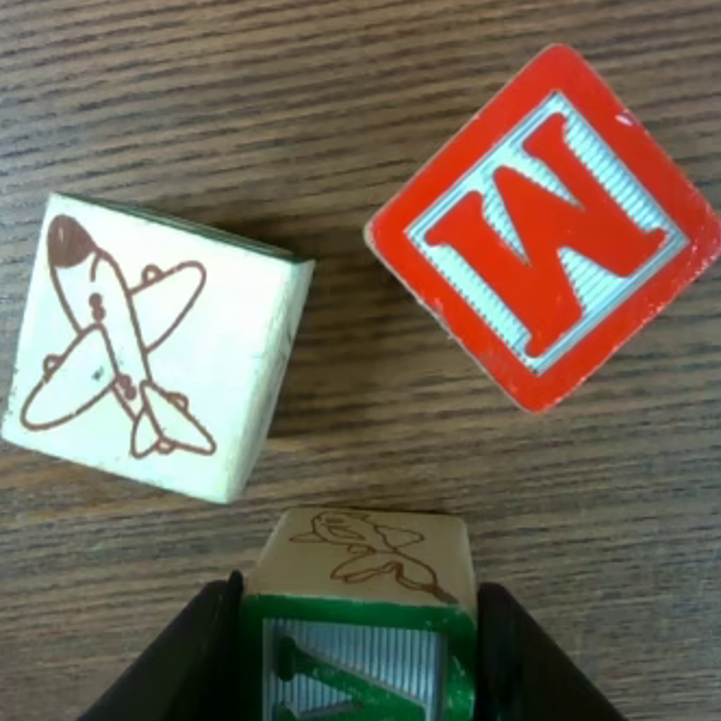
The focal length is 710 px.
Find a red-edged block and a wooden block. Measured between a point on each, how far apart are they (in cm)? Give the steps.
Red-edged block: at (550, 231), depth ≈ 7.7 cm
Wooden block: at (163, 298), depth ≈ 7.9 cm
Difference across the image ≈ 4.4 cm
Depth difference = 7.9 - 7.7 = 0.2 cm
Straight-line distance = √(difference across the image² + depth difference²) = √(4.4² + 0.2²) = 4.4 cm
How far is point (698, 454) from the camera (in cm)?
11.1
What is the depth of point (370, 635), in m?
0.085
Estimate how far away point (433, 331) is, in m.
0.109
